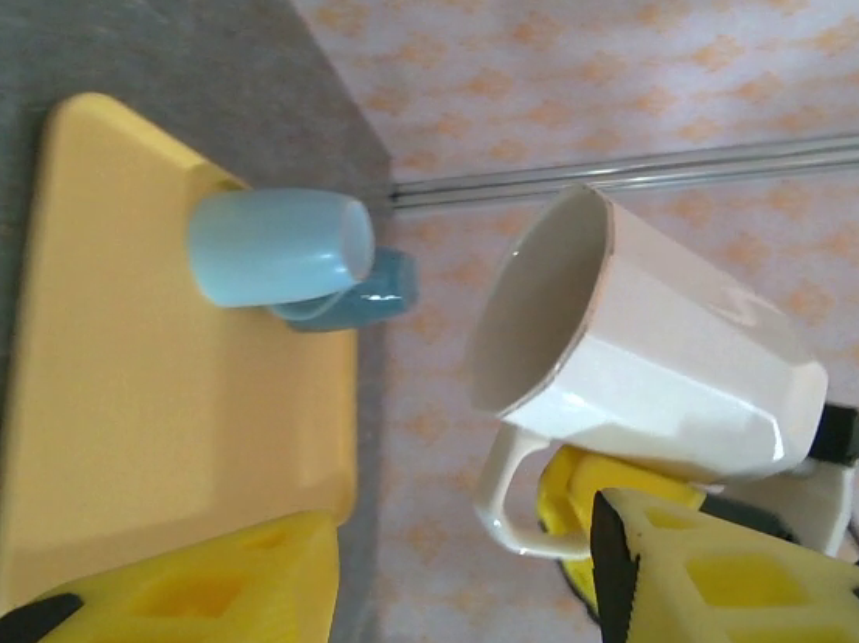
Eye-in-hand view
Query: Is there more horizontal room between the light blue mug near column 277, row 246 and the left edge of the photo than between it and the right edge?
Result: no
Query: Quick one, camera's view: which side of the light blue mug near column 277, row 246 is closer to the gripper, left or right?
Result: right
